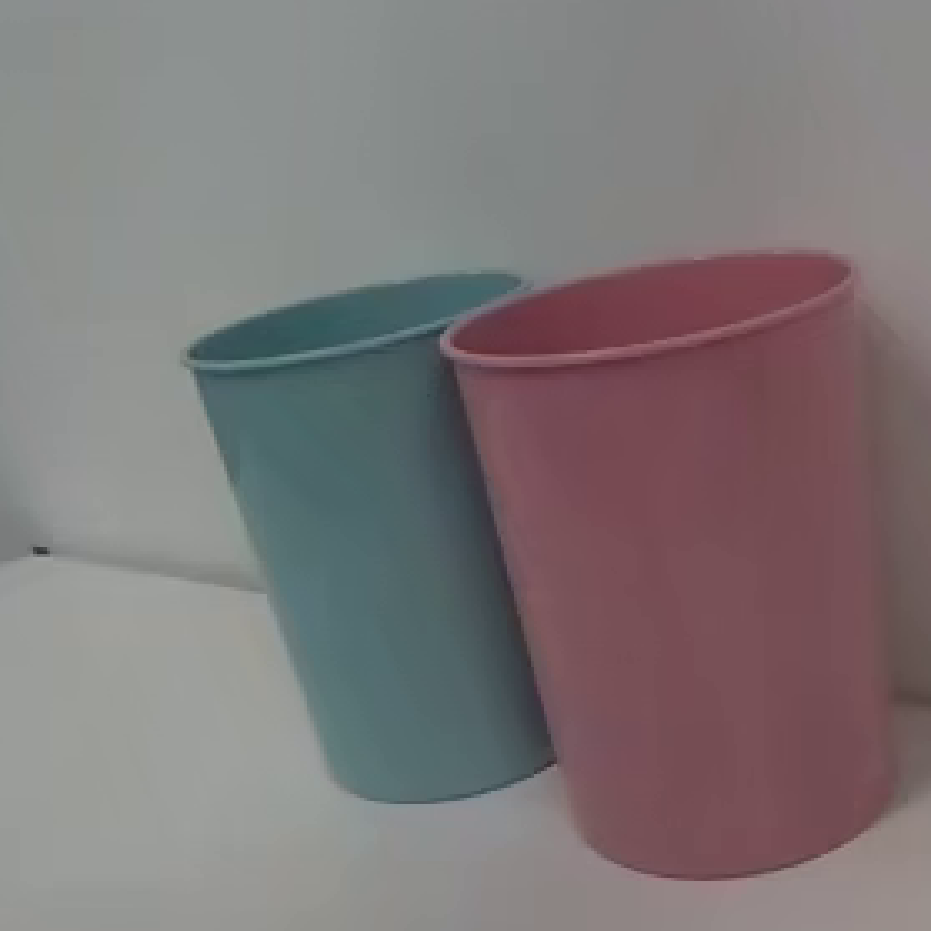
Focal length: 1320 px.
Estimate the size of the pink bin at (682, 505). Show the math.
Actual size ≈ 26.3 cm
Edge pixels: (643, 268), (719, 874)
Size in pixels = √((719 − 643)² + (874 − 268)²) = 611 px
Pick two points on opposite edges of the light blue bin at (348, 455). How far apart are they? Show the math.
Actual size ≈ 26.2 cm
Edge pixels: (350, 291), (383, 800)
Size in pixels = √((383 − 350)² + (800 − 291)²) = 510 px
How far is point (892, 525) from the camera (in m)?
0.607
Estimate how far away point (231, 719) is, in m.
0.767
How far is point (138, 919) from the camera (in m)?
0.591
